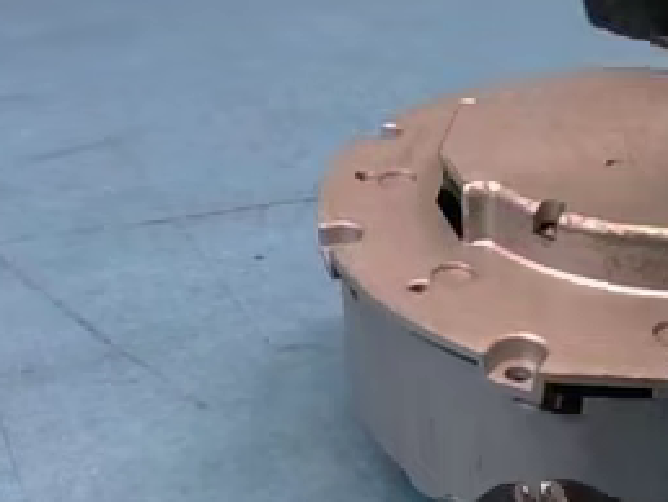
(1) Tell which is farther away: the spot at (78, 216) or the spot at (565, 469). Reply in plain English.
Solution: The spot at (78, 216).
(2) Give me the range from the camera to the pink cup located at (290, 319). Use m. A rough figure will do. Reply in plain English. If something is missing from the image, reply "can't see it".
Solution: can't see it
